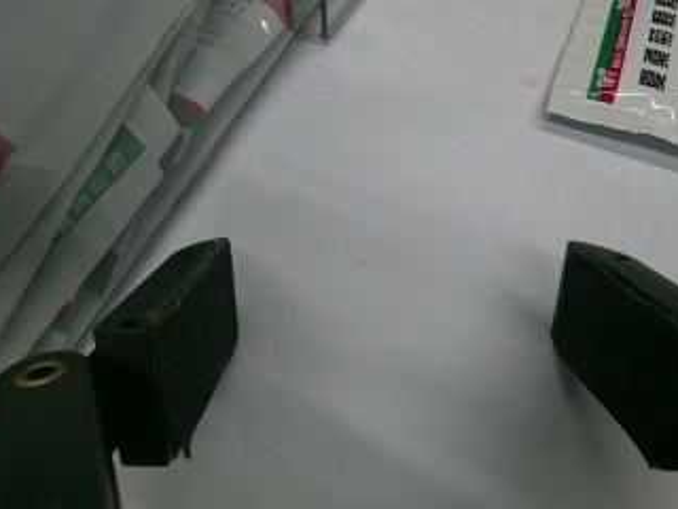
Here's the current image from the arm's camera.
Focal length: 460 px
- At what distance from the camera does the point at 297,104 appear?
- Looks like 5.4 in.
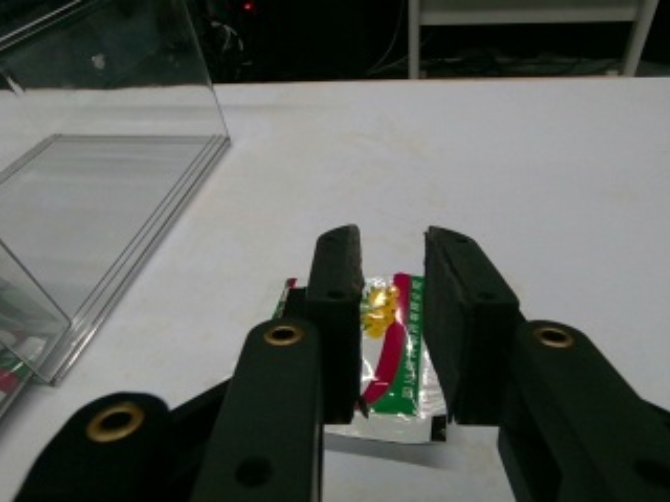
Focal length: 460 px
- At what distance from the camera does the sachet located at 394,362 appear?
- Looks like 6.5 in.
